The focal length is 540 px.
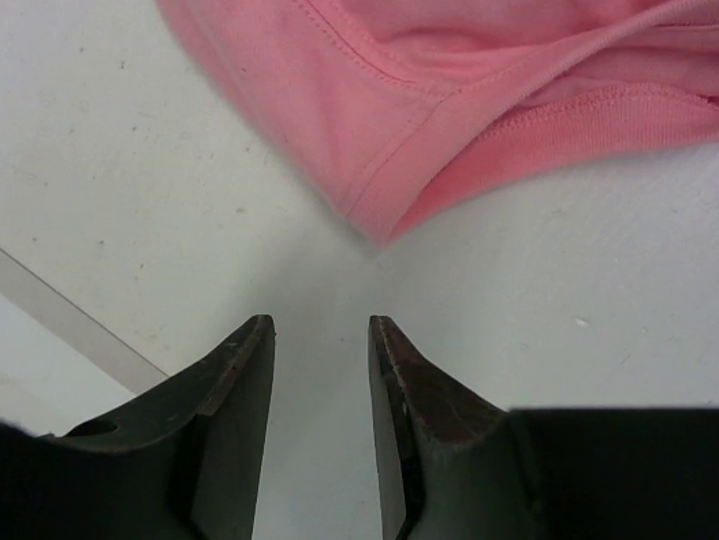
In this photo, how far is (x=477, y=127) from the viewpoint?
152 millimetres

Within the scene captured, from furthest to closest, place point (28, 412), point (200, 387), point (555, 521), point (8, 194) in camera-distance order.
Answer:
point (28, 412) > point (8, 194) > point (200, 387) > point (555, 521)

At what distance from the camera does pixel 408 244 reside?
0.599ft

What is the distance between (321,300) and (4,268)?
0.398ft

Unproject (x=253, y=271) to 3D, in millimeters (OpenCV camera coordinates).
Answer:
(-38, 0, 192)

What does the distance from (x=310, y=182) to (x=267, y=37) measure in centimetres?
4.9

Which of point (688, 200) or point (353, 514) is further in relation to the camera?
point (353, 514)

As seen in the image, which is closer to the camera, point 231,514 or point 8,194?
point 231,514

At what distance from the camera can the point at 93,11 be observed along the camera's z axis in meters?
0.175

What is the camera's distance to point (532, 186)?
17.3cm

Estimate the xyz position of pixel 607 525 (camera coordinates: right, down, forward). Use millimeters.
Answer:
(14, 15, 31)

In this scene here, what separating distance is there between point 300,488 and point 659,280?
15.2 centimetres

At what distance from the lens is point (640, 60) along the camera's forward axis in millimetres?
145

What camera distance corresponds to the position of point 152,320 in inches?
7.94

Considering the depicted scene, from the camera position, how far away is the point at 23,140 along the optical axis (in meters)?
0.190

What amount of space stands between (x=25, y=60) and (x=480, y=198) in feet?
0.544

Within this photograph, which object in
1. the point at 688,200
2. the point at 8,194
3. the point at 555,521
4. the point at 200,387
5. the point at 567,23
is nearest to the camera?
the point at 555,521

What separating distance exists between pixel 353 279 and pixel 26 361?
125 mm

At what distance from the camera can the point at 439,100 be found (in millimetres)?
155

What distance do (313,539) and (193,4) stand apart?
0.200 m

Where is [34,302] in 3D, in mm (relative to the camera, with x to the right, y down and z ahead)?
(-121, 12, 193)

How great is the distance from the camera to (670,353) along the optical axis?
182 mm

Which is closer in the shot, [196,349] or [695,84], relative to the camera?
[695,84]
